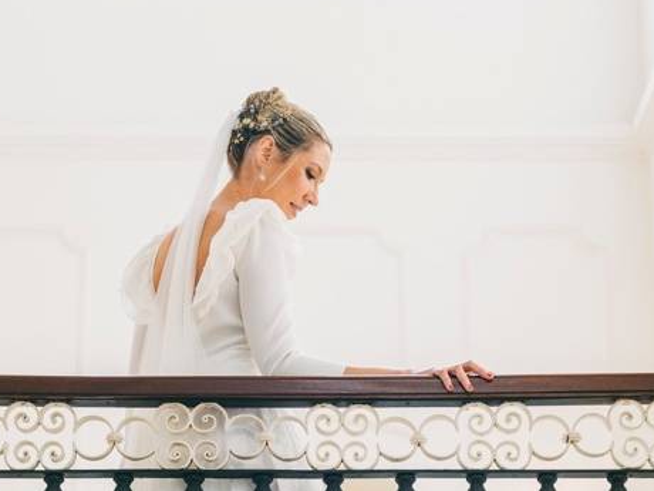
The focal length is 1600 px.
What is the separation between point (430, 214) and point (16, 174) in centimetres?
202

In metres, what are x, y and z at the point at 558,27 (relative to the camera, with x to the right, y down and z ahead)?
(1.14, -1.08, 7.99)

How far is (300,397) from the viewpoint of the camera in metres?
3.24

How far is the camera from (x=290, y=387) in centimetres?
324

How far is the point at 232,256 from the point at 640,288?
455cm

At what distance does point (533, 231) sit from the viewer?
7802 mm

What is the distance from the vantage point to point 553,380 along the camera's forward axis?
3.25 m

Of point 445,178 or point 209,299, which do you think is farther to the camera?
point 445,178

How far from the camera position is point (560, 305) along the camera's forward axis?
772 centimetres

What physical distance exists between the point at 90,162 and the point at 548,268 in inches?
89.5

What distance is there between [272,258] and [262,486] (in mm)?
522

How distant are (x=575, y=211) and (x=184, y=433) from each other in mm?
4828

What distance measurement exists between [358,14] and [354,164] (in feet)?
2.54

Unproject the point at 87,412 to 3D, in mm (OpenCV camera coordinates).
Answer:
(-1060, 736, 7075)

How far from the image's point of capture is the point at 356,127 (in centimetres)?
783

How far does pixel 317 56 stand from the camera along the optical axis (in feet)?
26.0

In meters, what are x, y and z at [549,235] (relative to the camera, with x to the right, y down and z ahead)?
(1.08, -0.05, 7.81)

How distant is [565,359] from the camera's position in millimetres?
7636

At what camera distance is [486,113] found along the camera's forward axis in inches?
311

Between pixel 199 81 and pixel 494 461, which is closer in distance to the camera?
pixel 494 461

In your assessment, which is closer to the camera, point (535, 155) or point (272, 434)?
point (272, 434)
